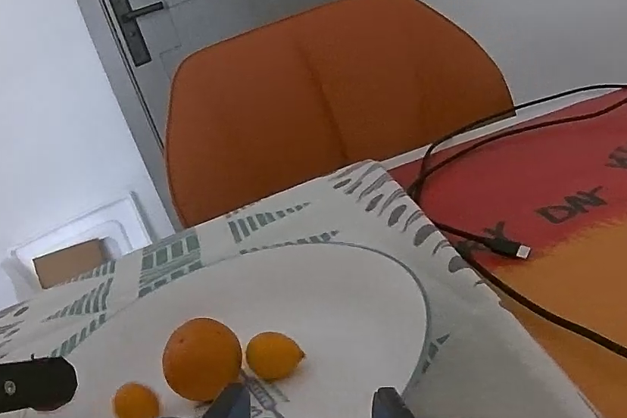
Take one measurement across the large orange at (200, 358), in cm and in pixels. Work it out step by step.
Physical size ≈ 4.2 cm
Opposite edges: (168, 386), (232, 332)
Size in the image = √((232 - 168)² + (386 - 332)²) = 84 px
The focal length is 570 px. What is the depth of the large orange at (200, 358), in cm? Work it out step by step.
Depth = focal length · physical size / size in the image = 570 · 4.2 / 84 = 28.5 cm
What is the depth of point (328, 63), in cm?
77.4
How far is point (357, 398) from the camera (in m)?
0.227
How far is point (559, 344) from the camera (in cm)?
23.9
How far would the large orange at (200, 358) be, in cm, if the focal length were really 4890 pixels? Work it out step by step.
Depth = focal length · physical size / size in the image = 4890 · 4.2 / 84 = 244.5 cm
